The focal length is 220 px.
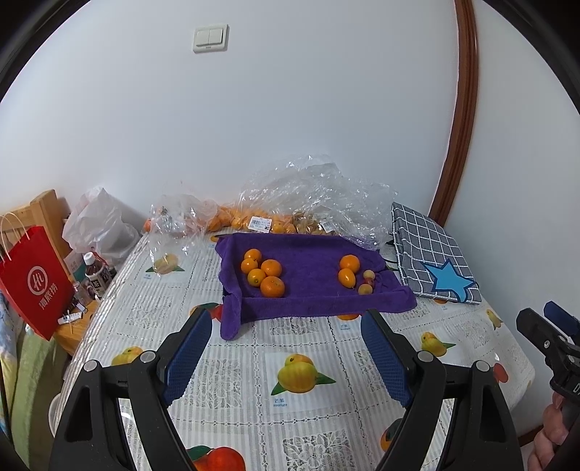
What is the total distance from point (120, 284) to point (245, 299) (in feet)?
0.904

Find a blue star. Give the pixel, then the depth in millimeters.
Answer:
(450,280), 435 millimeters

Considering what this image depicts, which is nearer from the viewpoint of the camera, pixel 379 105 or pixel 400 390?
pixel 400 390

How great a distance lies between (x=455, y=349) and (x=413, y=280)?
184 mm

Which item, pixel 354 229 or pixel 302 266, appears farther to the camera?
pixel 354 229

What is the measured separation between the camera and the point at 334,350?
306mm

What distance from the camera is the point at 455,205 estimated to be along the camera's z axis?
0.625 meters

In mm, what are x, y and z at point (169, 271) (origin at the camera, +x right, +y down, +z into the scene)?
(-240, 41, 408)

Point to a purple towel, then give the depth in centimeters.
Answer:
(311, 286), 41.8 centimeters

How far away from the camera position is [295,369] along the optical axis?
273 millimetres

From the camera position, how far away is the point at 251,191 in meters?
0.588

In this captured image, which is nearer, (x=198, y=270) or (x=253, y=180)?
(x=198, y=270)

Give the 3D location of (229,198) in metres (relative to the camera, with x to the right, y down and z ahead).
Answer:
(-0.171, -0.155, 0.631)

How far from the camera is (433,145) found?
57.6 centimetres

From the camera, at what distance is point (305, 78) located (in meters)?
0.452

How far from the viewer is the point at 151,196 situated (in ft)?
1.932

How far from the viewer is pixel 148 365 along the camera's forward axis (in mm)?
63

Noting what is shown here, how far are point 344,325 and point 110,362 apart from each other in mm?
380

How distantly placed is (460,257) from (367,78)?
1.883 feet

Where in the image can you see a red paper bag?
(34, 279)
